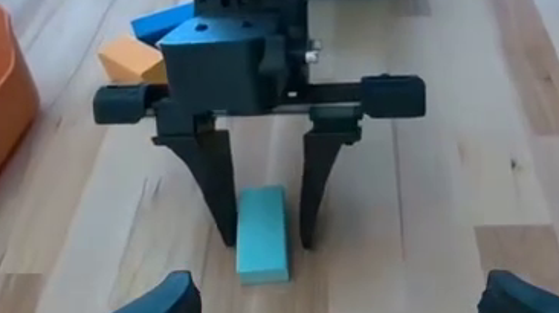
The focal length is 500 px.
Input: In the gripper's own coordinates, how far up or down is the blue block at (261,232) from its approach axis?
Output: 5.9 cm down.
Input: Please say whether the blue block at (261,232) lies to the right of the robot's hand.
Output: No.
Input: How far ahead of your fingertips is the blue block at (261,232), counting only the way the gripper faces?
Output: Approximately 17.9 cm.
